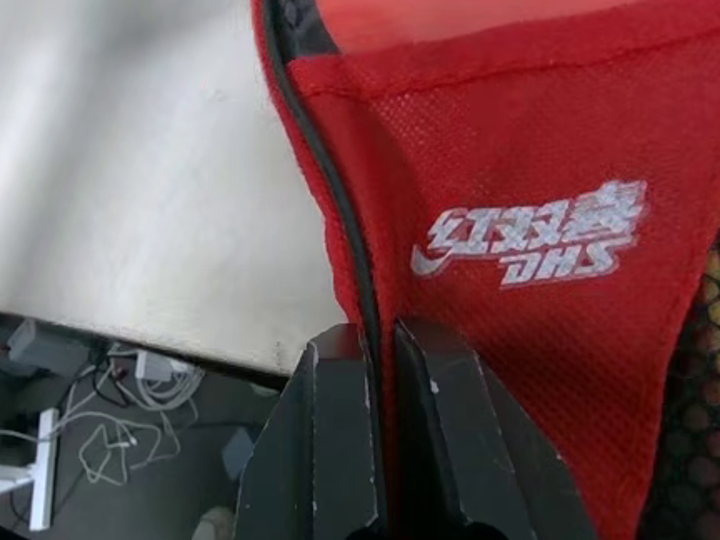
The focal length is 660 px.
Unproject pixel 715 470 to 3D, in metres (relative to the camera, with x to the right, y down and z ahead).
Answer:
(0.052, 0.029, 0.100)

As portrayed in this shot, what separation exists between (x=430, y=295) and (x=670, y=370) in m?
0.04

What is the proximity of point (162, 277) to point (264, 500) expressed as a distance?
0.14 meters

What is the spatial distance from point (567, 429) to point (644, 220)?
0.03 metres

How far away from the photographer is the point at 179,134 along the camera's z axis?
0.21m

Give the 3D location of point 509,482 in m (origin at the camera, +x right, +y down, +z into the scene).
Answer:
(0.015, 0.021, 0.066)

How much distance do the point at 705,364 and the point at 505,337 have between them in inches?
1.18

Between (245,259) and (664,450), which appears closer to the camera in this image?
(664,450)

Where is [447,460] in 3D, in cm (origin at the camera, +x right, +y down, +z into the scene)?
(0.9, 2.0, 6.9)

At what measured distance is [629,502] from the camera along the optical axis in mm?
92

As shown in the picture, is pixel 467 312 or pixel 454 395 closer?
pixel 454 395

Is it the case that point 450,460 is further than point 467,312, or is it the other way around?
point 467,312

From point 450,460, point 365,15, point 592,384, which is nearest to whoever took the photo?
point 450,460

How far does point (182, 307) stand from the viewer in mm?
183

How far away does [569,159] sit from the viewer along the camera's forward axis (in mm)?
109

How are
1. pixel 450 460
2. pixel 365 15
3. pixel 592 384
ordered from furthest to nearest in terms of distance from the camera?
pixel 365 15
pixel 592 384
pixel 450 460

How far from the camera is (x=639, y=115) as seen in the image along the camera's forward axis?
0.353 feet

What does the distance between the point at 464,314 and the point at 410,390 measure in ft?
0.09

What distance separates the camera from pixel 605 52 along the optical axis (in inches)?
4.39

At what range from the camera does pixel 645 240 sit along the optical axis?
10.2cm

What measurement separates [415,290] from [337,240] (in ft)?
0.05

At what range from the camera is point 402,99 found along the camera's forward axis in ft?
0.40

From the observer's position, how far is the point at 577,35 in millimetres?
114
